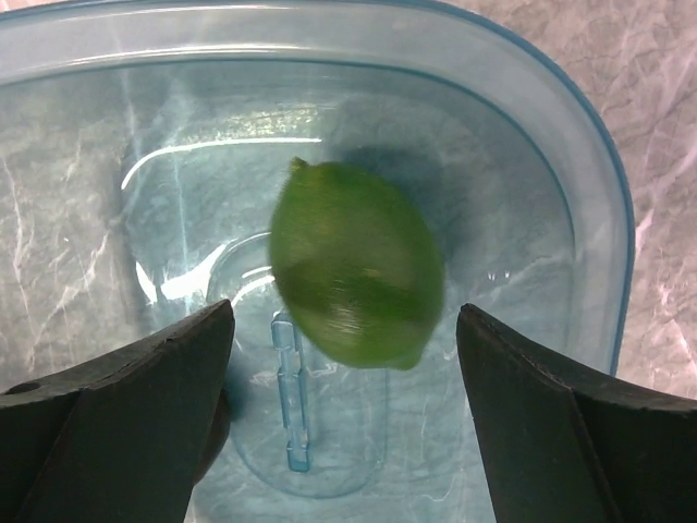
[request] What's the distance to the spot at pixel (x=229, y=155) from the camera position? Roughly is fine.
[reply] 20 cm.
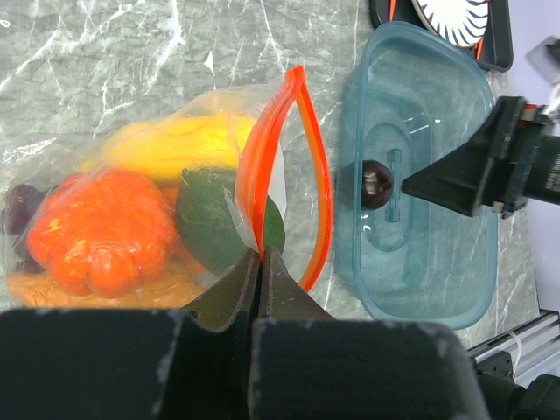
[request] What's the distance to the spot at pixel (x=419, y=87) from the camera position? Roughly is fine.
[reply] 53 cm.
